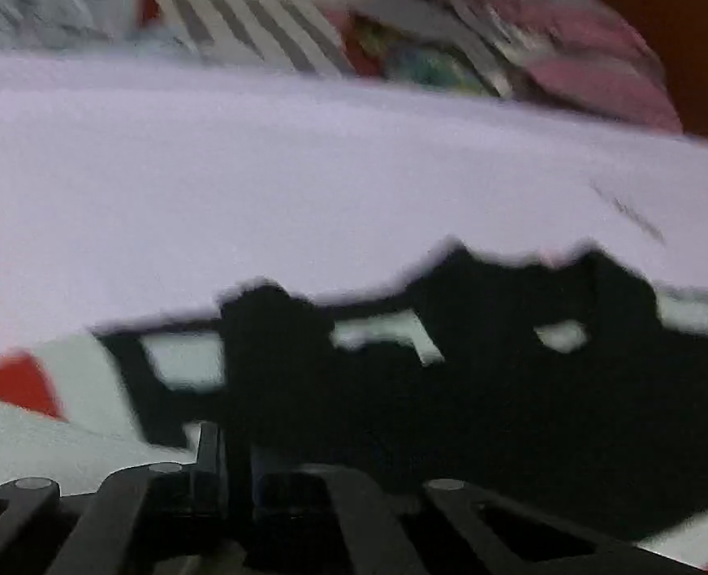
> Quick one: point (664, 36) or the lilac floral bedspread at (75, 219), which is farther out from the camera?
point (664, 36)
> Quick one: point (96, 312) or point (556, 250), which is farther out from the camera?
point (556, 250)
> Quick one: point (339, 365) or point (504, 55), which is farther out from the camera?
point (504, 55)
> Quick one: point (448, 392) or point (619, 270), which is farther out from the camera?
point (619, 270)
> Judging from the image, how far is the lilac floral bedspread at (75, 219) from point (339, 365)? Report lengths in centimetres. Leave out the unit.
12.9
> Estimate the true distance between point (504, 55) and point (619, 270). Report lengths in centimetres. Leave out the unit.
78.5
> Next, the distance between point (448, 392) and point (96, 312). Report lengths in centimetres. Leave out the unit.
12.7
